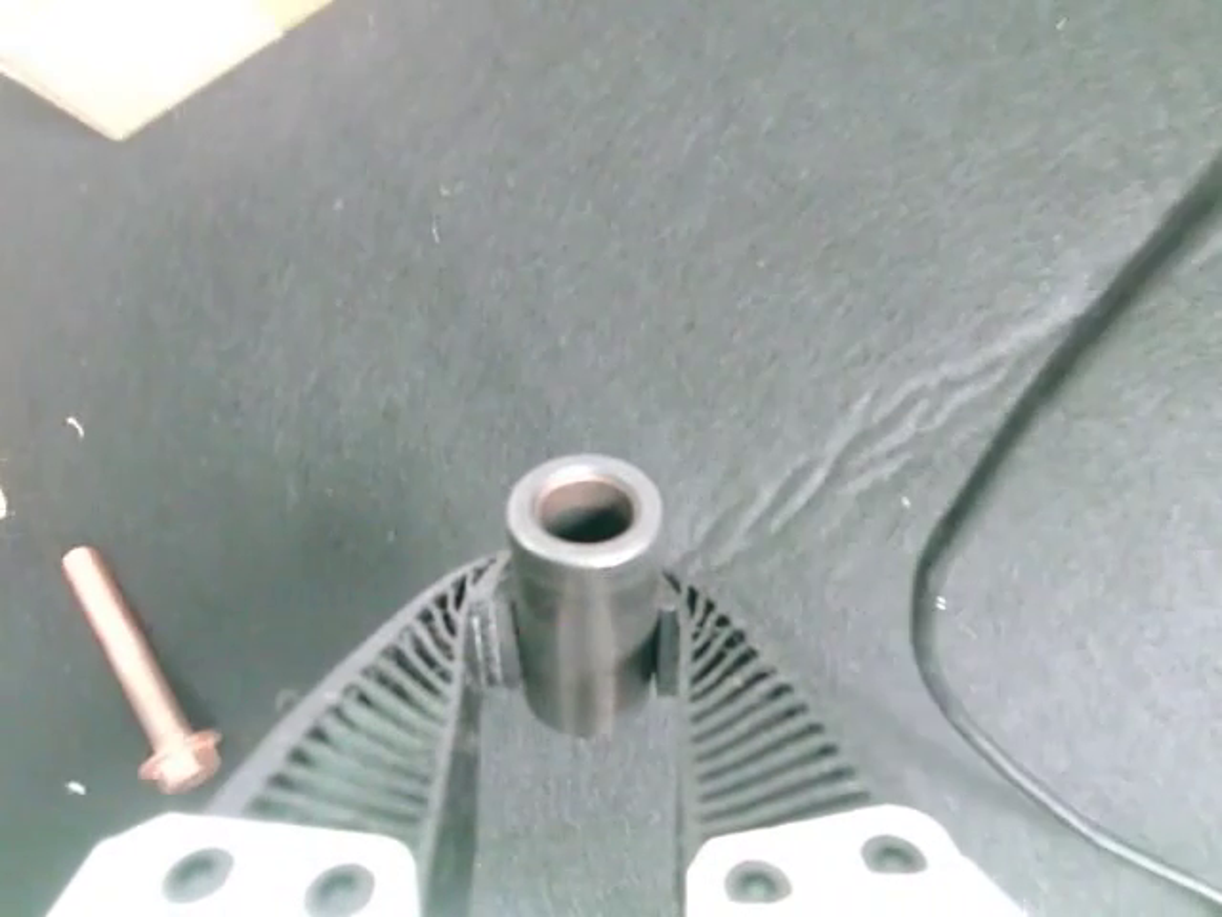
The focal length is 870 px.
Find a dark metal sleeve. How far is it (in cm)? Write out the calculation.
Position in the image: (583, 520)
Endpoints: (514, 595), (657, 595)
Size in the image = 657 - 514 = 143 px
Physical size: about 1.8 cm
Depth = focal length * physical size / size in the image = 870 * 1.8 / 143 = 11.0 cm
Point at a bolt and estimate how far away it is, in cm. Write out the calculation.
Position in the image: (184, 759)
Endpoints: (113, 579), (191, 788)
Size in the image = sqrt((191 - 113)^2 + (788 - 579)^2) = 223 px
Physical size: about 6.1 cm
Depth = focal length * physical size / size in the image = 870 * 6.1 / 223 = 23.8 cm
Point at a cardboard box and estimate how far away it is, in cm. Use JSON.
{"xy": [117, 62], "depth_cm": 23.0}
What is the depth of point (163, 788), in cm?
23.1
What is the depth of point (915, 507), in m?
0.210
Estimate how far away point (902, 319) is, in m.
0.215
